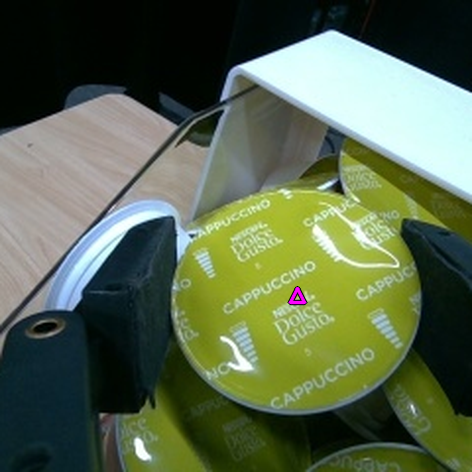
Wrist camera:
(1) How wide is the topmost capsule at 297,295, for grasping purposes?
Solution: 0.050 m
